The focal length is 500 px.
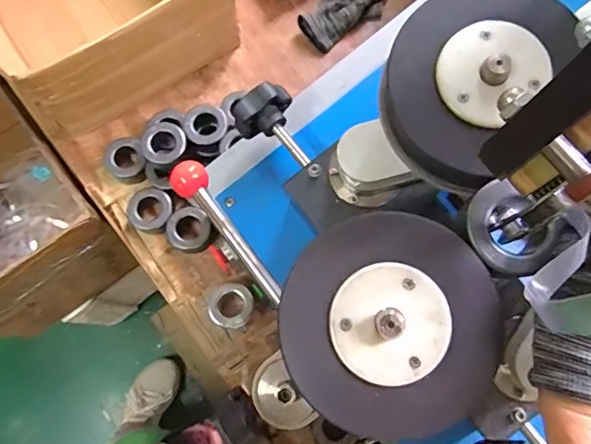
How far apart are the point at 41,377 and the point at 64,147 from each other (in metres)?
0.804

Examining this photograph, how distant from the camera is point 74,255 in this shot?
0.809 meters

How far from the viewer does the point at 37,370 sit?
1318 mm

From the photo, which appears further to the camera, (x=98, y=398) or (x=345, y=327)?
(x=98, y=398)

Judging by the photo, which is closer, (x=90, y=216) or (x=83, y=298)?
(x=90, y=216)

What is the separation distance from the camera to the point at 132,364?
1318mm

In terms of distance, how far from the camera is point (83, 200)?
75.5 cm

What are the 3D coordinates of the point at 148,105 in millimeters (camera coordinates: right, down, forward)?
(-232, -184, 791)

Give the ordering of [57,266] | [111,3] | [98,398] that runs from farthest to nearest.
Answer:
[98,398]
[111,3]
[57,266]

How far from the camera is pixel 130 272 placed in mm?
1054

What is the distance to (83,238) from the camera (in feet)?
2.580

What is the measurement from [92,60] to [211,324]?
378mm

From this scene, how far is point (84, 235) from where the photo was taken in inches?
30.62

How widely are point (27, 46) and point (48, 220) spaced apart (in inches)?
12.36

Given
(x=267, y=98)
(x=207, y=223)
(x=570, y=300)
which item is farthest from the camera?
(x=207, y=223)

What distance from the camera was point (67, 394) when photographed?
130.5 cm

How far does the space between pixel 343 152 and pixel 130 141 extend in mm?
413

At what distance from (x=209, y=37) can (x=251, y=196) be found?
307mm

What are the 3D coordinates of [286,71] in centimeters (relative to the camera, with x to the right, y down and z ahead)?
(-1.4, -24.6, 81.0)

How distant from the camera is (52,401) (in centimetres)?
130.3

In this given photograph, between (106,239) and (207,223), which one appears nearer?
(207,223)

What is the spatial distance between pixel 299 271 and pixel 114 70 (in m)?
0.485

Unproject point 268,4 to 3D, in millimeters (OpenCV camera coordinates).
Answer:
(-44, -355, 811)
